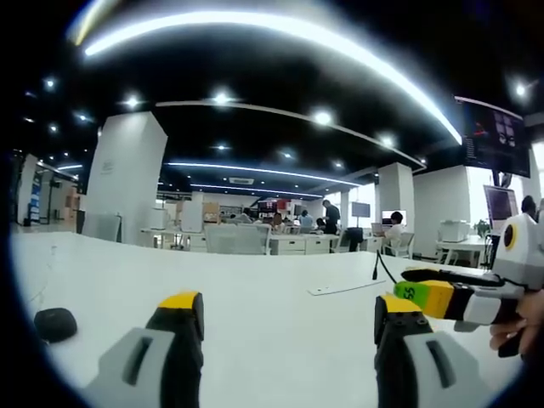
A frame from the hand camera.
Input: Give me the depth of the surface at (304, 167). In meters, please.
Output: 5.49 m
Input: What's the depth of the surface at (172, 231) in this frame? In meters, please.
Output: 1.96 m
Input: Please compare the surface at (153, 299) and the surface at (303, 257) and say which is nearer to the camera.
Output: the surface at (153, 299)
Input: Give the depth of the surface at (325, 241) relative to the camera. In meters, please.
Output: 2.64 m
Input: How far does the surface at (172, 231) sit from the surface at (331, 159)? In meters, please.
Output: 4.27 m
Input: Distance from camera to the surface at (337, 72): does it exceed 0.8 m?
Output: yes
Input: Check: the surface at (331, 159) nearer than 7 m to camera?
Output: yes
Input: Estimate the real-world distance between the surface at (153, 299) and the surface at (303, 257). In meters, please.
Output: 0.82 m
